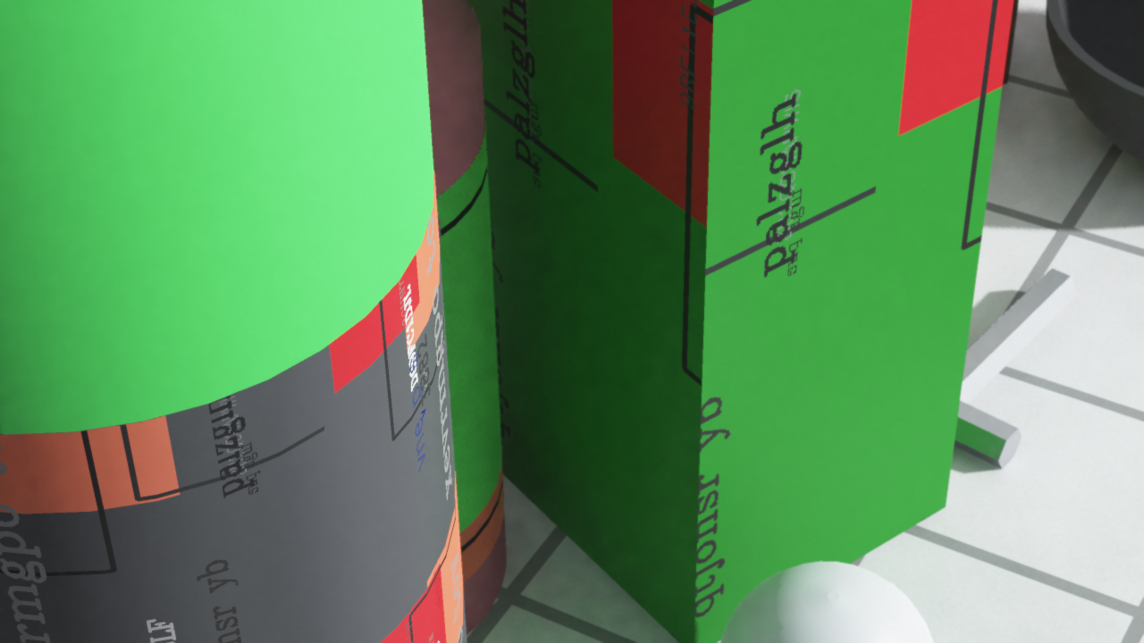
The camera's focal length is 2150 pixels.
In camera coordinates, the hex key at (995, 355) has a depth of 48 centimeters.
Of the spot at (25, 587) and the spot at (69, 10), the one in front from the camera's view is the spot at (69, 10).
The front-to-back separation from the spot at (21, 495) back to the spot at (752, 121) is 10 centimeters.
